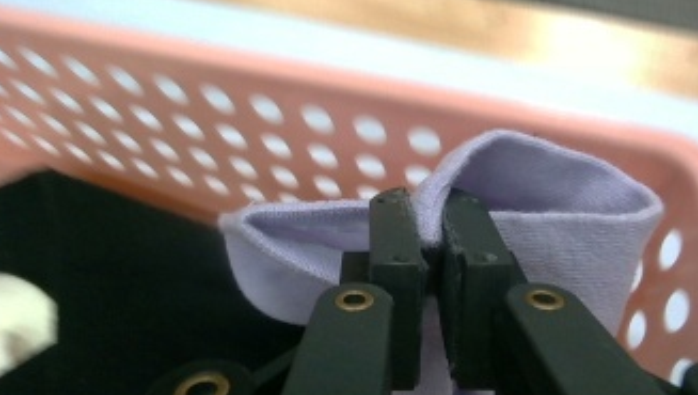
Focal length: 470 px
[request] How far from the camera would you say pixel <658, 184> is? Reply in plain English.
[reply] Around 9.9cm.
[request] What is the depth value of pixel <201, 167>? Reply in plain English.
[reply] Pixel <201, 167> sits about 16.8cm away.
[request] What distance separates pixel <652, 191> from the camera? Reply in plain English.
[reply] About 9.5cm.
